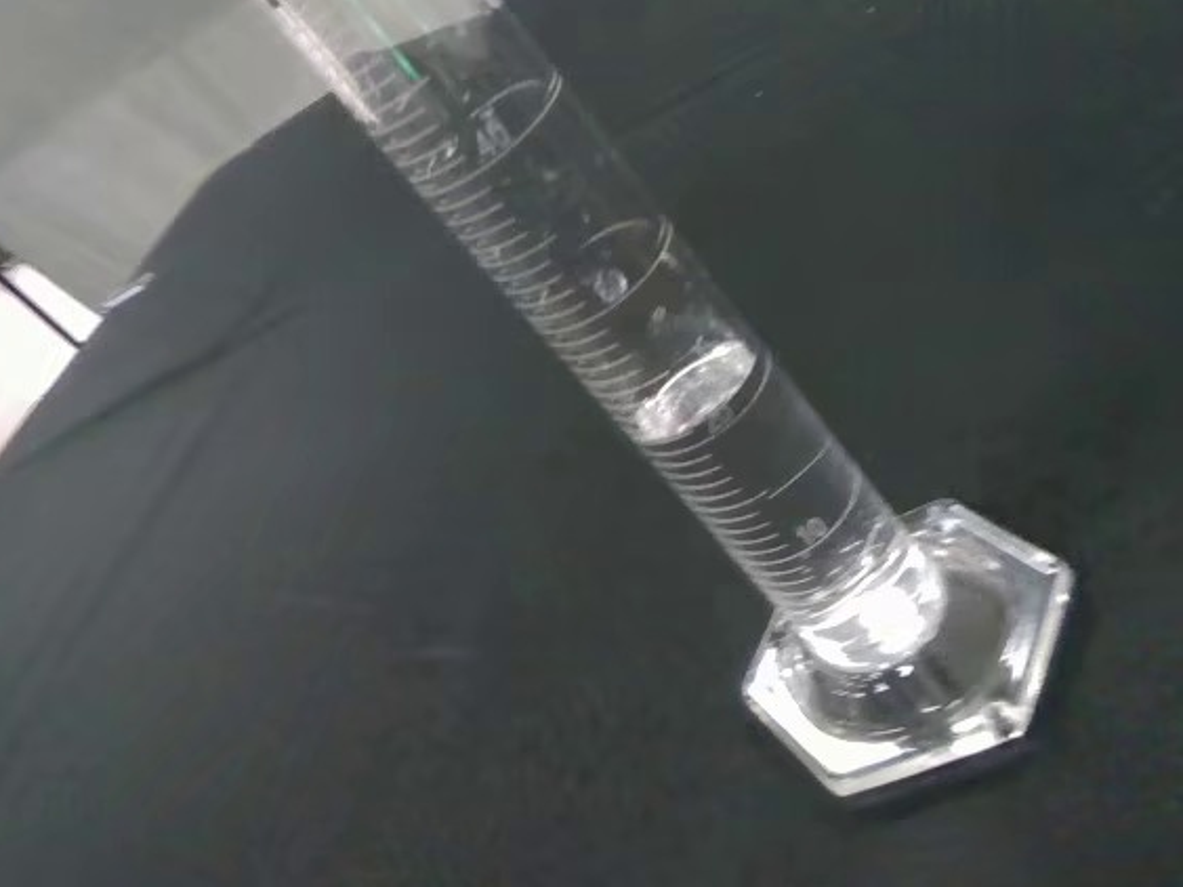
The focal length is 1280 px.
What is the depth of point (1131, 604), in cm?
21.9
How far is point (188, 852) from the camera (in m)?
0.347
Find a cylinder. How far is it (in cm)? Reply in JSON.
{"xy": [448, 83], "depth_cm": 17.1}
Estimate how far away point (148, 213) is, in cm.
214.5
